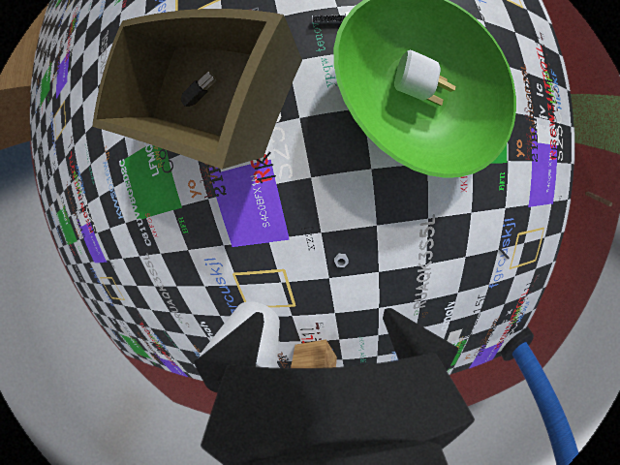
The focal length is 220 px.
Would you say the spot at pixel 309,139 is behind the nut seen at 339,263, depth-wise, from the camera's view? Nope.
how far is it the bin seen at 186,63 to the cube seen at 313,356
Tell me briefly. I get 38.7 centimetres.
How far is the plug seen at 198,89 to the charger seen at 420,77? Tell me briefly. Roughly 19.1 centimetres in a straight line.
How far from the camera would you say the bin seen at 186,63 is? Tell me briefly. Maybe 15.0 centimetres.
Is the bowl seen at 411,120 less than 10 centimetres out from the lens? Nope.
